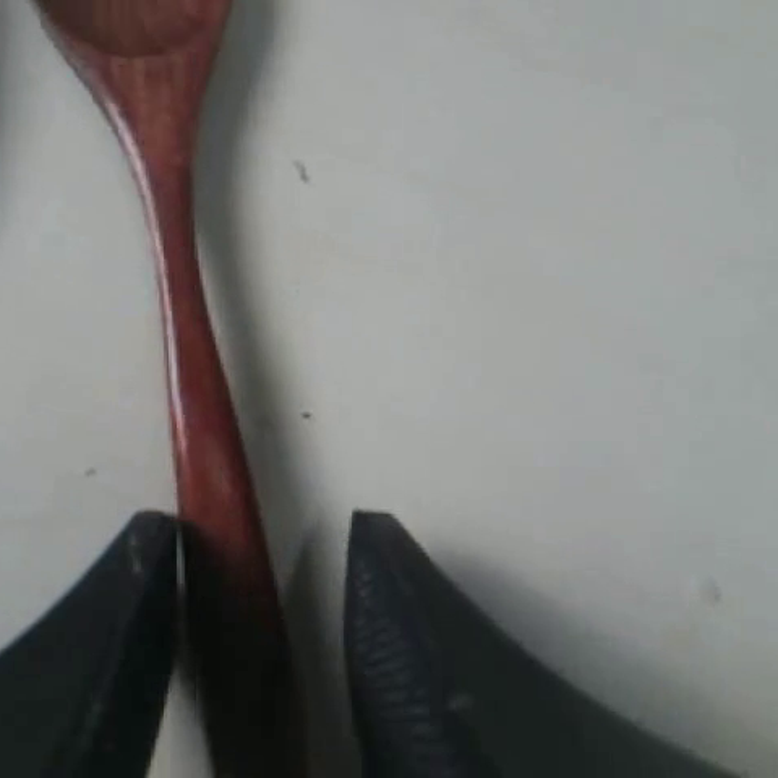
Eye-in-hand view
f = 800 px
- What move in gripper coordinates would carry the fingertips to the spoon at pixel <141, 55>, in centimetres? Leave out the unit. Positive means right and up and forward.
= (-2.2, 7.2, 5.1)
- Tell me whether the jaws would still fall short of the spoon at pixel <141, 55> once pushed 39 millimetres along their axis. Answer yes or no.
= Yes
